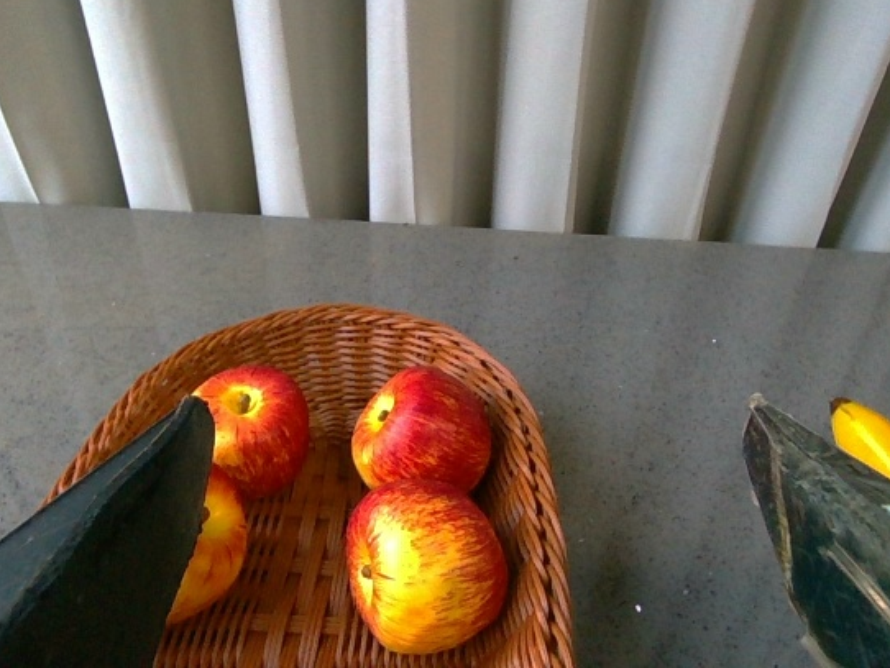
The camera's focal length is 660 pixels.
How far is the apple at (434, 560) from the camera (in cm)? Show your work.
True size ≈ 6.7 cm
Opposite edges: (350, 585), (498, 543)
Size in the image = √((498 - 350)² + (585 - 543)²) = 154 px
Distance = focal length × true size / size in the image = 660 × 6.7 / 154 = 28.7 cm
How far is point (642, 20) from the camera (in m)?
0.597
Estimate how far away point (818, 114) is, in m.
0.601
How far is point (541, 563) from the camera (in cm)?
27.6
